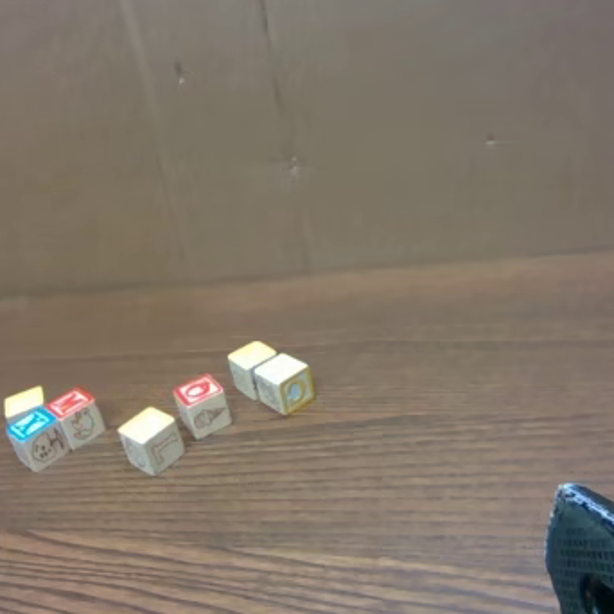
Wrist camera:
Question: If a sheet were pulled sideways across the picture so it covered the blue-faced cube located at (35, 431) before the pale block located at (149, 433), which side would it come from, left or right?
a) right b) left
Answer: b)

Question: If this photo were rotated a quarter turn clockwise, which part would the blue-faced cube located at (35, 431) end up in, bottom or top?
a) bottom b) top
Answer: b)

